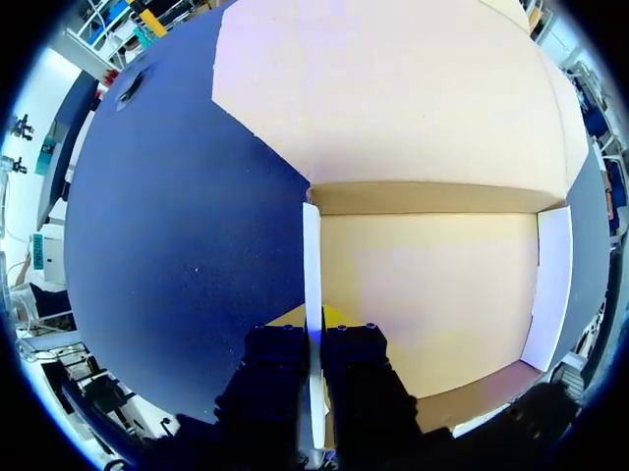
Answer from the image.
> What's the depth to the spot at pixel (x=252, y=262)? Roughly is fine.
~12 cm
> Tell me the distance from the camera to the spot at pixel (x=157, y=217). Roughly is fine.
~14 cm
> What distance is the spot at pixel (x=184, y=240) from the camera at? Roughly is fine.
~13 cm
